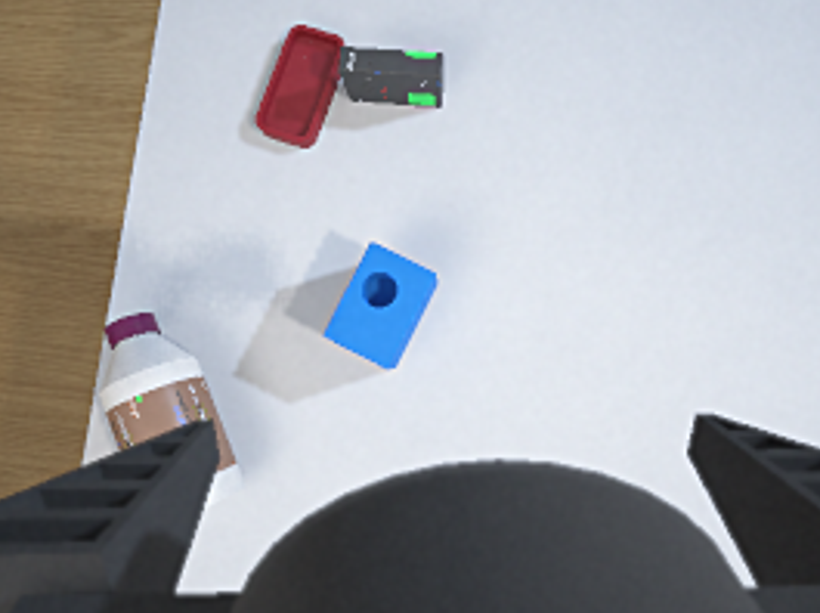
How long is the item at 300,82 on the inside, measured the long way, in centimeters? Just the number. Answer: 7.2
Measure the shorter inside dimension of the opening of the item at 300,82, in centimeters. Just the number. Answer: 3.5
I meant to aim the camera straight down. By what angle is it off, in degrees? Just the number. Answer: 7
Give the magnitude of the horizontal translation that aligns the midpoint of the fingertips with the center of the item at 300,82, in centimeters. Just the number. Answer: 22.8
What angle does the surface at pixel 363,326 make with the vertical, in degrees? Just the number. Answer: 90
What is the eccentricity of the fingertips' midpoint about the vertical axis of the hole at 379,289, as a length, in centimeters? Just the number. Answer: 7.0
